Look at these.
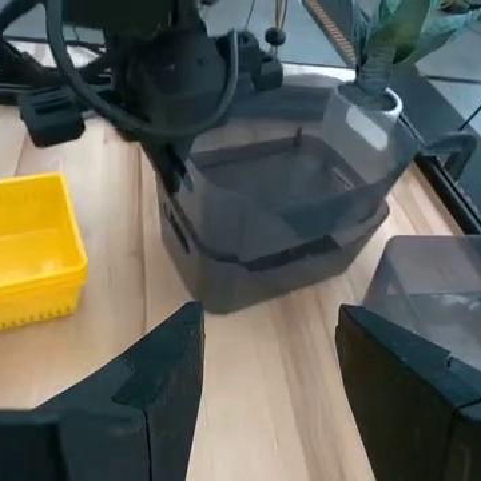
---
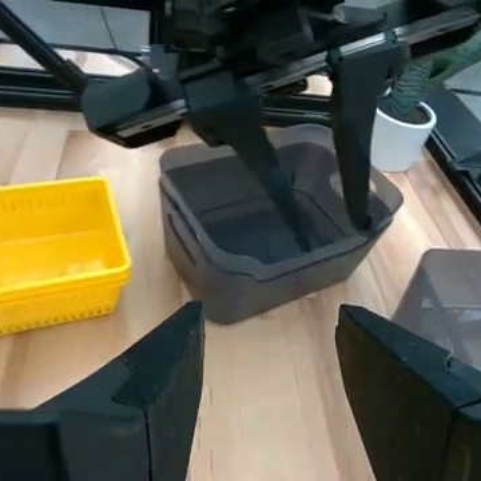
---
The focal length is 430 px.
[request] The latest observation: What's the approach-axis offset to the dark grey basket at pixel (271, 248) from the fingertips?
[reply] 0.340 m
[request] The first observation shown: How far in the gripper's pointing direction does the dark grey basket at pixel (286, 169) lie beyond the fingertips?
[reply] 0.369 m
